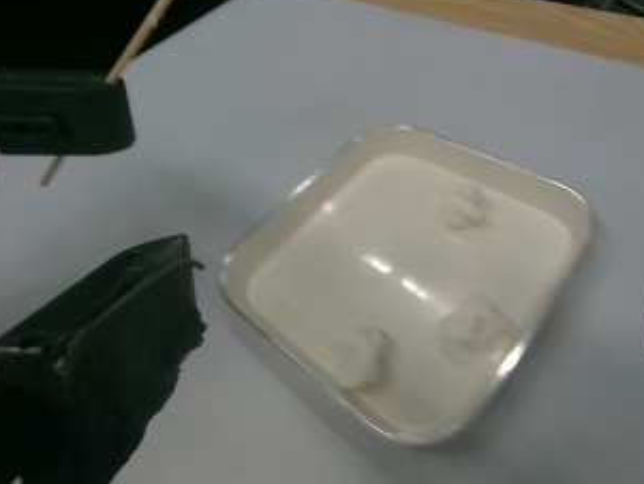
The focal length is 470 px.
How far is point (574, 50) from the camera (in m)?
0.34
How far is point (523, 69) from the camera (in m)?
0.33
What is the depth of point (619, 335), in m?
0.20
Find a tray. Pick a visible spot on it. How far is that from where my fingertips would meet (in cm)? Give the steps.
Where the fingertips would meet: pixel (410, 253), depth ≈ 11.2 cm
Tray: pixel (274, 236), depth ≈ 26.3 cm
Forward = object depth - fingertip depth = 26.3 - 11.2 = 15.1 cm
Right of the fingertips ≈ -6.5 cm
Down from the fingertips ≈ -0.1 cm
Total distance = √(forward² + right² + down²) = √(15.1² + (-6.5)² + (-0.1)²) = 16.4 cm
